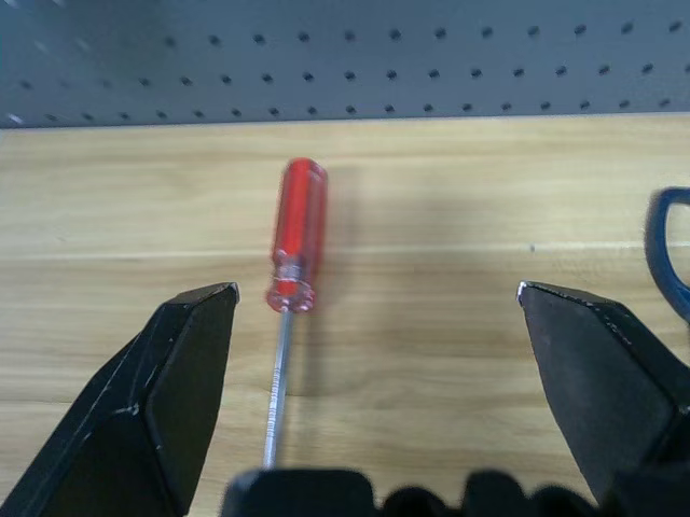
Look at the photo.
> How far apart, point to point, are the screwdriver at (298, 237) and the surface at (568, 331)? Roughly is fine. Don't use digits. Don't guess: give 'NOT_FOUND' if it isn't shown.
six inches
